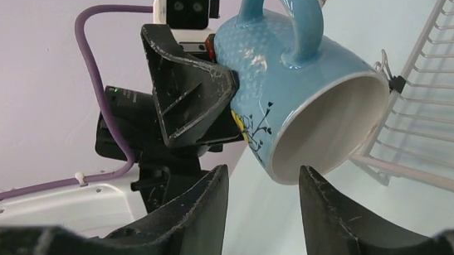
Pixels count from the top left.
Would the pale blue cup be left of centre in a horizontally flipped copy of this image?
yes
Placing a thin print of this photo face up on a lightbox and looking down, which side would the pale blue cup appear on: left or right?
right
